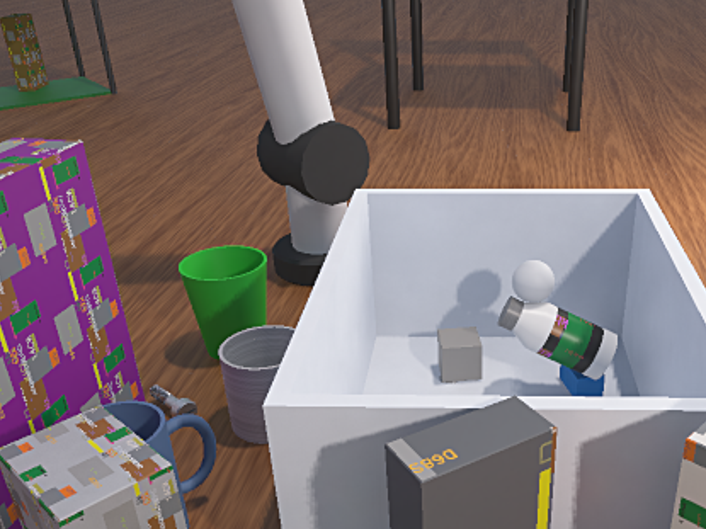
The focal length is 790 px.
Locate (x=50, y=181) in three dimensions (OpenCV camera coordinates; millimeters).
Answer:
(-203, -55, 574)

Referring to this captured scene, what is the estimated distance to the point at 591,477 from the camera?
0.462 meters

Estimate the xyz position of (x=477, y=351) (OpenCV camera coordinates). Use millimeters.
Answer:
(123, 85, 770)

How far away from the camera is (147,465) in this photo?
43.2 cm

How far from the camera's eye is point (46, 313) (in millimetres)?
573

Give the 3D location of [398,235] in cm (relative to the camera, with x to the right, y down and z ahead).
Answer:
(4.9, -3.0, 83.5)

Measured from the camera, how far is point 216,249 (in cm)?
89.1

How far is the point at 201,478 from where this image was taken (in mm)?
639

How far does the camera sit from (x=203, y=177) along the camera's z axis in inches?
58.06

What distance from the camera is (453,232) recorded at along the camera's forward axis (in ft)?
2.703

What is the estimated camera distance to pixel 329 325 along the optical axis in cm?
61.1

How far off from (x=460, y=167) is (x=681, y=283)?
88.2 centimetres

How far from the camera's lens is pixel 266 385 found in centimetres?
69.7
